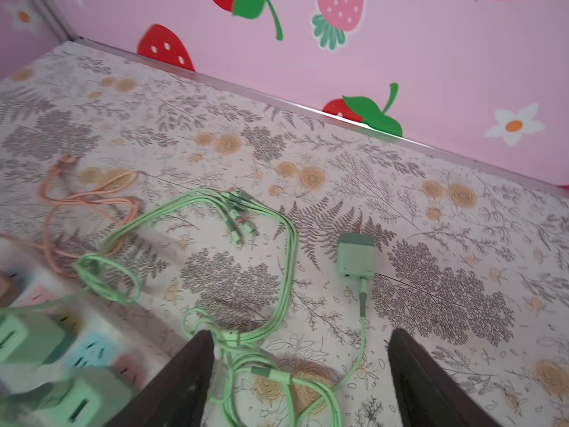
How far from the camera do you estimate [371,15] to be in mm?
298

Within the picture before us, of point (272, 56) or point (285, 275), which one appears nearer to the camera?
point (285, 275)

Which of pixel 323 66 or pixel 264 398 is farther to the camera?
pixel 323 66

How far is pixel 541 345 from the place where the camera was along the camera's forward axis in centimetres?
23.5

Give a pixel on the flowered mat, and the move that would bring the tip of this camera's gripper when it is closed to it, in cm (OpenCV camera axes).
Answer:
(443, 207), offset (21.6, -5.6, 22.1)

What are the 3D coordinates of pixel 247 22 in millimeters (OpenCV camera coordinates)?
(-59, -289, 385)

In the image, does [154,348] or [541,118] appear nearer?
[154,348]

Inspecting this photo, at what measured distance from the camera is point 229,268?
296 millimetres

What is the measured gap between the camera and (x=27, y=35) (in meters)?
0.56

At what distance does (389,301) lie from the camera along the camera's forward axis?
26.6cm

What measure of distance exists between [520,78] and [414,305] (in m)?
0.29

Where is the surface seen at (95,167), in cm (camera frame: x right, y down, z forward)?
(-28.5, -6.6, 38.4)

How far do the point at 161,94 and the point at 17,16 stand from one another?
0.38 meters

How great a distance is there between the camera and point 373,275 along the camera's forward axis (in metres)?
0.26

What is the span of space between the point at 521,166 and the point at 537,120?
3.00 inches

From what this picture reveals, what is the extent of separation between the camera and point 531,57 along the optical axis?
25.3cm

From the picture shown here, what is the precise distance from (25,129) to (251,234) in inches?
17.24

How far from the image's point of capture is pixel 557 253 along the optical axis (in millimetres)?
277

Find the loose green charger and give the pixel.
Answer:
(355, 258)
